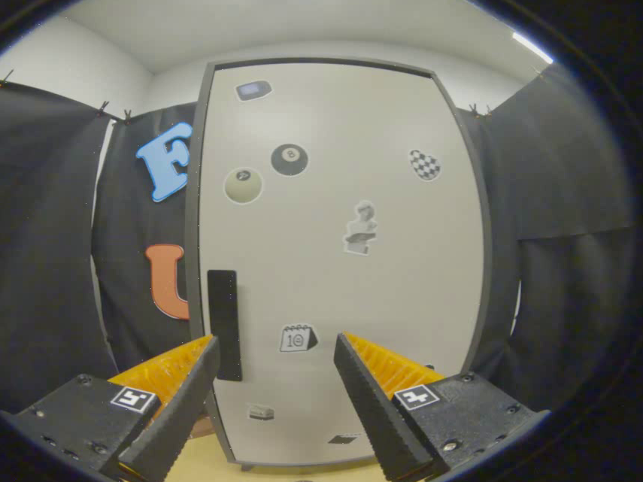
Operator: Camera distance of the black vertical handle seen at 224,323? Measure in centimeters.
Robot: Approximately 24.2 centimeters.
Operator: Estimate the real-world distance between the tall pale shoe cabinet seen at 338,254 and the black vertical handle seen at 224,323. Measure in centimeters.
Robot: Around 15.3 centimeters.
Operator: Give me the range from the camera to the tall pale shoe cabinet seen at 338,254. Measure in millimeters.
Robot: It's roughly 264 millimeters from the lens.
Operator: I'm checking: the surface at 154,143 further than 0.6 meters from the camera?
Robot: Yes
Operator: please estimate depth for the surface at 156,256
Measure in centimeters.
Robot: 88.3 centimeters or so.
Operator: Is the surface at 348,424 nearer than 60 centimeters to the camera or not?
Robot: Yes
